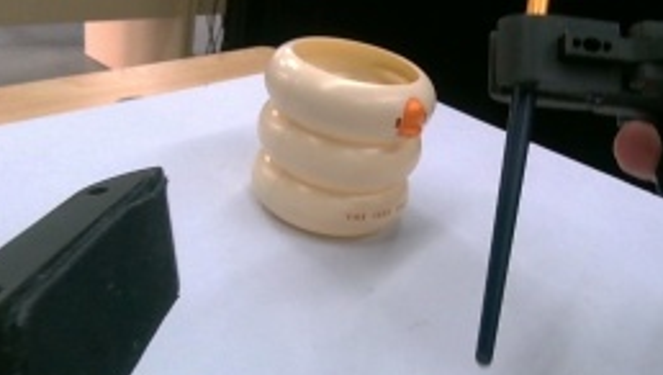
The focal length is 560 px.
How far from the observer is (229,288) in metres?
0.292

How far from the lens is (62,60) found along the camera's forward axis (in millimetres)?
2225

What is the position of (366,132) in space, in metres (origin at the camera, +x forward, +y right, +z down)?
(0.304, 0.020, -0.030)

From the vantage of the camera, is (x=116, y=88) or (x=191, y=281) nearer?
(x=191, y=281)

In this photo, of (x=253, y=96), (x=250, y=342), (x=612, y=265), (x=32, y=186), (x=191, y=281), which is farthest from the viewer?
(x=253, y=96)

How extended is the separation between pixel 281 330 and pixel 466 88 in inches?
37.95

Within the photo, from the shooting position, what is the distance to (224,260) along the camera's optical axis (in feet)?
1.018

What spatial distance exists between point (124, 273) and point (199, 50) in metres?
1.935

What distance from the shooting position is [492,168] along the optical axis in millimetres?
470

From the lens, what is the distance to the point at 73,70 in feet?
7.107

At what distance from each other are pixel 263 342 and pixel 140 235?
7.43 inches

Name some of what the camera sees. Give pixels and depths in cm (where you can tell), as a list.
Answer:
- dark-handled brush [507, 209]
- cream ringed holder [345, 129]: 30.2 cm

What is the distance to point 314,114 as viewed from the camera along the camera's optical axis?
0.999 feet

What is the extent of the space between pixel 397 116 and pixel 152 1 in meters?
1.671

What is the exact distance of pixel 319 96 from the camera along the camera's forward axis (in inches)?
11.78

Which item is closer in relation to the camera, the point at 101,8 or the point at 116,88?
the point at 116,88

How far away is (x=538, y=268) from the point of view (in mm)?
356

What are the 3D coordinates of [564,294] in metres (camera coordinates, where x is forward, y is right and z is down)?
(0.336, 0.145, 0.067)
